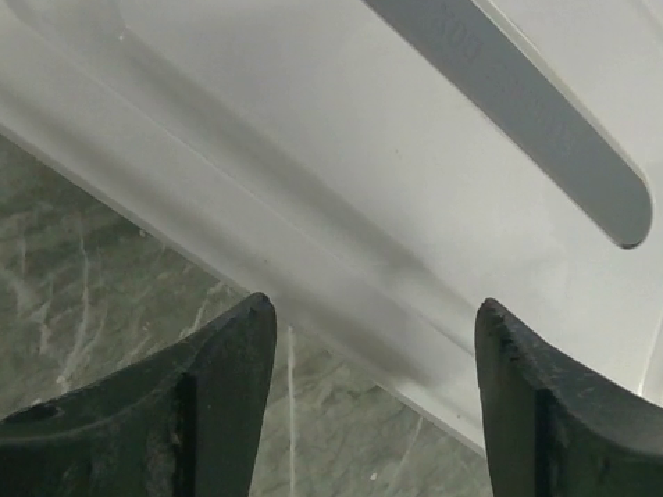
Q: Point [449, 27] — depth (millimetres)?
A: 194 millimetres.
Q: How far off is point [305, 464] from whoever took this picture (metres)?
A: 0.322 metres.
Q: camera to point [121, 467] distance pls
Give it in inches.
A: 2.8 inches.
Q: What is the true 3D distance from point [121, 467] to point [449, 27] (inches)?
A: 6.7 inches.
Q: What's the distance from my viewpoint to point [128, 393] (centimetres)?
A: 8.9 centimetres.
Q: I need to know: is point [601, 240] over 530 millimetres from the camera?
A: No.
